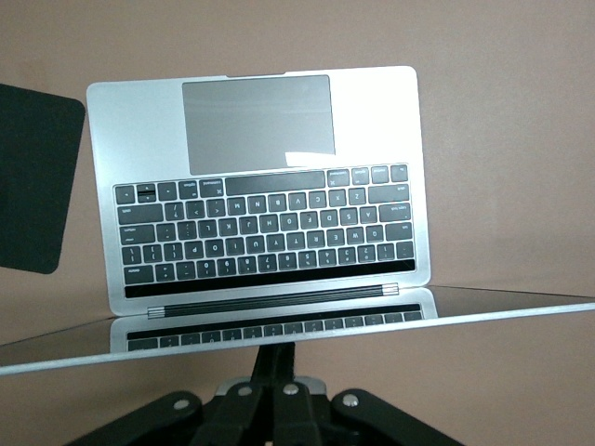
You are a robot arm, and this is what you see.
Using depth, how far is point (x=302, y=337) from point (x=554, y=145)? Give it in cm. No need to be exact. Spell it out.
Answer:
Thirty-two centimetres.
how far point (x=310, y=199) from point (x=22, y=422)
Give it in cm. No need to be exact. Spell it out.
Answer:
Thirty-four centimetres.
how far away is point (x=310, y=199) from the camera in this shot
Give it in cm. No need to be exact. Spell it out.
Answer:
Thirty-four centimetres.
Estimate the camera's range to point (x=554, y=145). Give it in cm. No need to be exact. Spell it out.
Answer:
Thirty-six centimetres.
How far does point (x=22, y=422) lie from the point of view of this shot? Give it in cm. No need to be exact. Spell it out.
Answer:
Thirty-three centimetres.
Does the gap between the lens and point (x=529, y=110) exceed 16 centimetres?
Answer:
Yes.
Can you tell how far point (x=59, y=311) is from the camera? Give it in cm. No need to be exact. Spell it out.
Answer:
Thirty-three centimetres.
